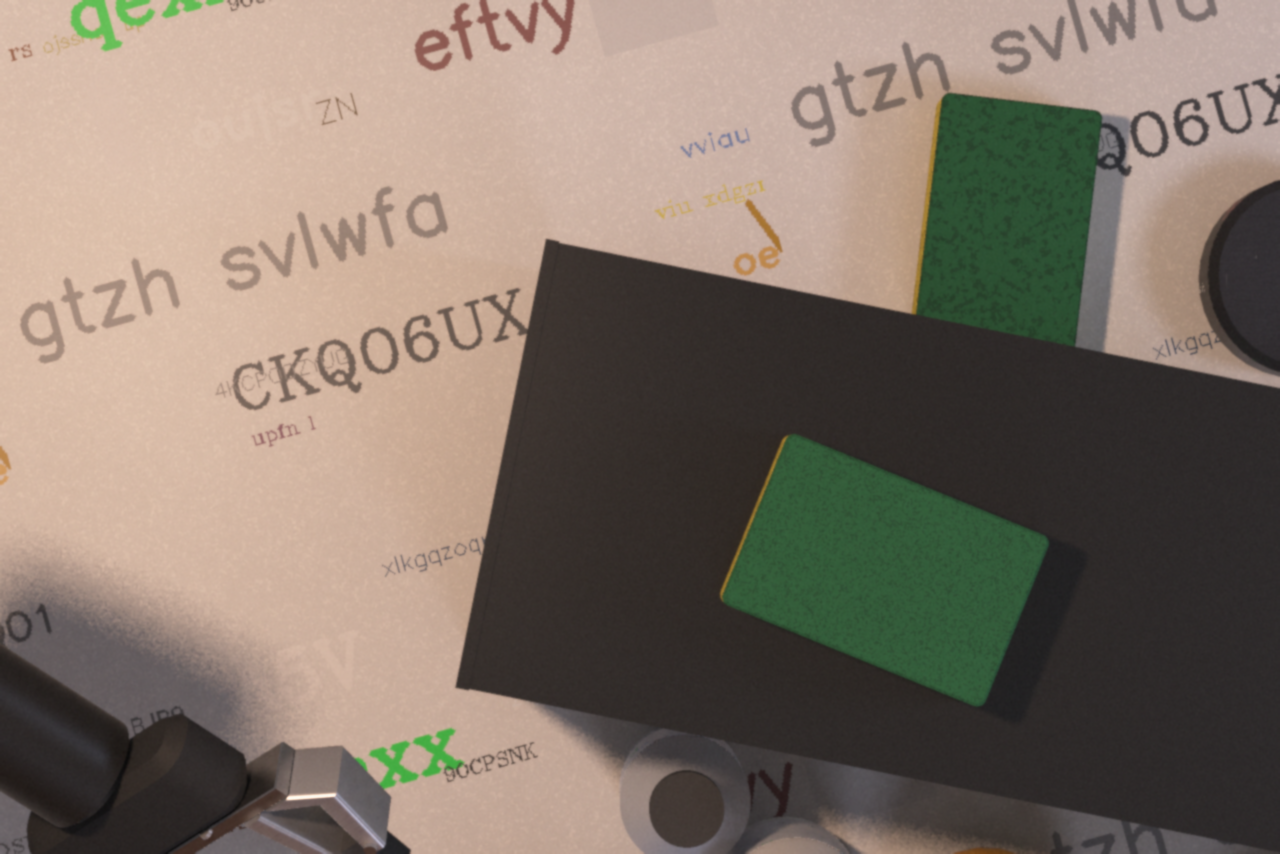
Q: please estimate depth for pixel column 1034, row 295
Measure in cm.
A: approximately 163 cm
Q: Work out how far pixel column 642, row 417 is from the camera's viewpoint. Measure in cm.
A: approximately 144 cm
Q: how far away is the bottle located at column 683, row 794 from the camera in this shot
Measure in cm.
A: approximately 154 cm
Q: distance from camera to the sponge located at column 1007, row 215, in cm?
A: approximately 163 cm
